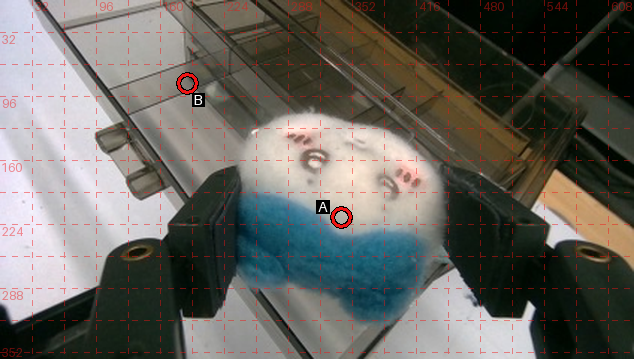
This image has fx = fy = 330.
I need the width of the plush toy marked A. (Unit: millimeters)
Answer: 57 millimeters
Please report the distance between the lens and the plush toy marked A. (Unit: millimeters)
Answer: 76 millimeters
